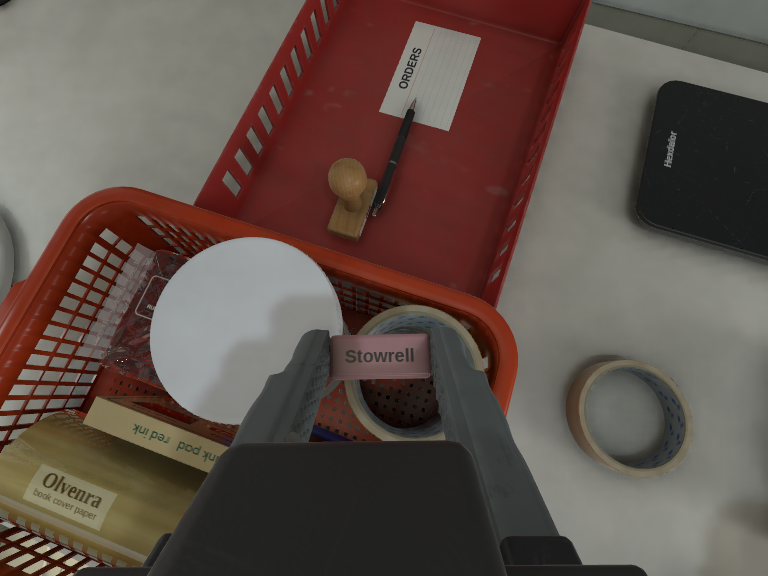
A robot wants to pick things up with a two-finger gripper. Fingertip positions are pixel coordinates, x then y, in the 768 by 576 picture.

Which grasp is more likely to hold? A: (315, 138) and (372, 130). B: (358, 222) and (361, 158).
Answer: B

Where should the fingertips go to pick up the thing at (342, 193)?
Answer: [[320, 195], [379, 184]]

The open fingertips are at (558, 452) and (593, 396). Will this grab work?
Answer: No

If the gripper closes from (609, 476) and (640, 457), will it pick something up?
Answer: No

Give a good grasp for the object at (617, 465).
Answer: [[623, 446], [626, 488]]

